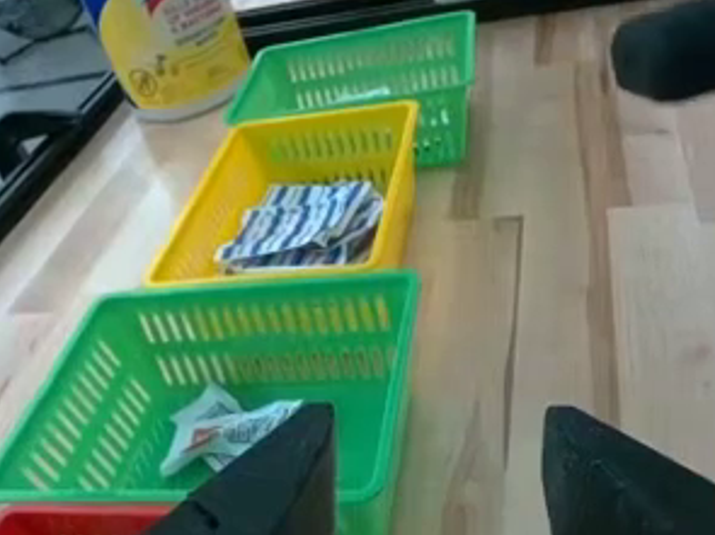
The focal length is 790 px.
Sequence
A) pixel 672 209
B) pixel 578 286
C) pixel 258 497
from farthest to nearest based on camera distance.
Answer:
pixel 672 209, pixel 578 286, pixel 258 497

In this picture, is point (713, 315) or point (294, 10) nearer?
point (713, 315)

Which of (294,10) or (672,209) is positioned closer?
(672,209)

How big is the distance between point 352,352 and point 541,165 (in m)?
0.196

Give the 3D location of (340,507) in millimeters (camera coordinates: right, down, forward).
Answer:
(-5, 76, 246)

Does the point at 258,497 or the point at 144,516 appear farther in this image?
the point at 144,516

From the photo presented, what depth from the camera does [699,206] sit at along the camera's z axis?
15.95 inches

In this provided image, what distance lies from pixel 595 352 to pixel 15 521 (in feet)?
0.787

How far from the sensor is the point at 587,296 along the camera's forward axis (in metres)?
0.371

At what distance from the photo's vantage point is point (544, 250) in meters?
0.408

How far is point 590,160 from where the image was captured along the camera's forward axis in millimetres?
464

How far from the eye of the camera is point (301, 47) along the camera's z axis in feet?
1.870

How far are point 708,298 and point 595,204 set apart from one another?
96 millimetres

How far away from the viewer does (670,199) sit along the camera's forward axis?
1.367ft

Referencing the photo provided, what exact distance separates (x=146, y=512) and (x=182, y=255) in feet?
0.544

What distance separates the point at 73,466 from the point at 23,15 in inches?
151.76

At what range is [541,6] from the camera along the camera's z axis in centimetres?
64.4

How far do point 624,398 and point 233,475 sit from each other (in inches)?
10.60

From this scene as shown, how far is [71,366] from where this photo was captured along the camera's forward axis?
336 millimetres

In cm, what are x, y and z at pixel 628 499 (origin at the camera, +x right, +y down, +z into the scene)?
(2.7, 2.3, 7.6)

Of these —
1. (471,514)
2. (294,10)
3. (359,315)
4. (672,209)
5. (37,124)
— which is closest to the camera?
(471,514)

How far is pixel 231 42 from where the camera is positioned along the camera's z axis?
0.661 meters

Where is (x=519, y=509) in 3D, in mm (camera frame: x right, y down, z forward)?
(61, 91, 290)
